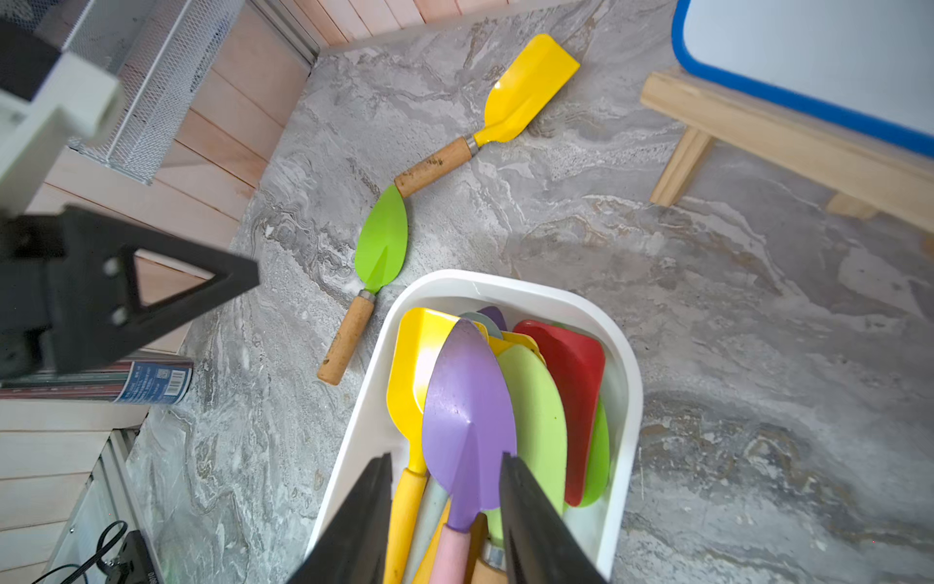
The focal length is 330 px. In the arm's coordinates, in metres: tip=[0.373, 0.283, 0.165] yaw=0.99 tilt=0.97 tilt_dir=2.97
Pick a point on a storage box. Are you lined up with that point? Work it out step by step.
Storage box: pixel (625, 377)
Spot straight below the gripper: (544, 457)
Offset right in the image ~ 0.046 m
Offset up in the image ~ 0.034 m
Image right, in the arm's axes = (cos(yaw), sin(yaw)) = (cos(0.99), sin(0.99)) = (0.549, 0.836)
Image up, in the arm's axes = (-sin(yaw), cos(yaw)) = (-0.836, 0.549)
Move = offset right * image right + offset up * image up = 0.046 * (0.549, 0.836) + 0.034 * (-0.836, 0.549) = (-0.003, 0.057) m
Target = tip + move = (0.373, 0.283) + (-0.003, 0.057) = (0.370, 0.340) m
Distance to move = sqrt((-0.003)**2 + 0.057**2) = 0.057 m
Lined up (within 0.02 m)? 0.057 >= 0.02, so no
